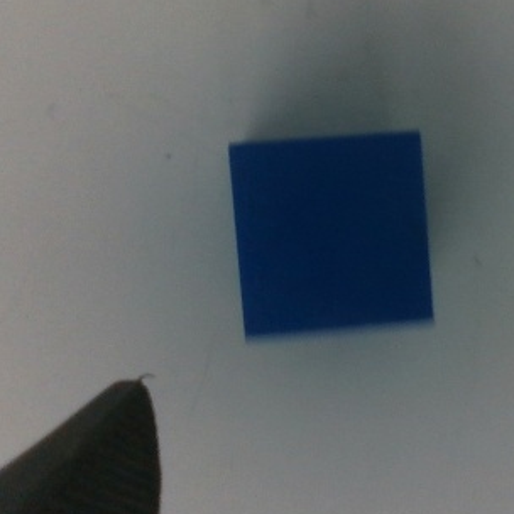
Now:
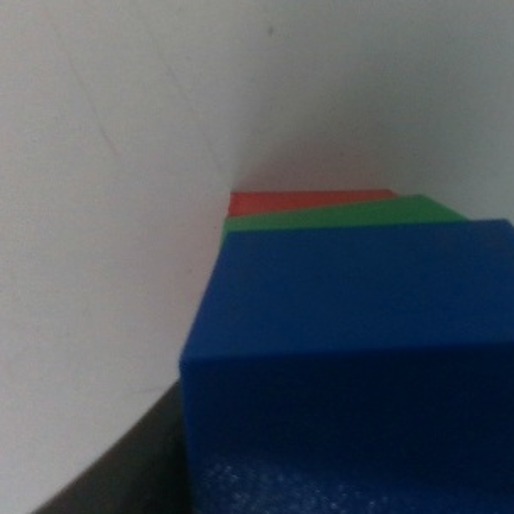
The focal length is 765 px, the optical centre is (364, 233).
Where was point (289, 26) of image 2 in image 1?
out of view
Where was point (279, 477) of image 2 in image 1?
moved
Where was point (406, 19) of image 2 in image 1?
out of view
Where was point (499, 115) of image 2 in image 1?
out of view
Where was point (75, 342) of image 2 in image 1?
out of view
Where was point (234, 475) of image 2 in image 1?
moved
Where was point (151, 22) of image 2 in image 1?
out of view
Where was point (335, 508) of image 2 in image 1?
moved
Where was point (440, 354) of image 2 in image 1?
moved
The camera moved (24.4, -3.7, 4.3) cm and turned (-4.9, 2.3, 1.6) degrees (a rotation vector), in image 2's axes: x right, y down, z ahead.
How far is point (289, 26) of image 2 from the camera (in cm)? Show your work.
Same point in image 1: out of view, so can't triangulate
Depth by eye ≈ 22.9 cm
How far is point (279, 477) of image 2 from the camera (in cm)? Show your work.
Same point in image 1: it moved, so can't triangulate
Depth by eye ≈ 9.7 cm
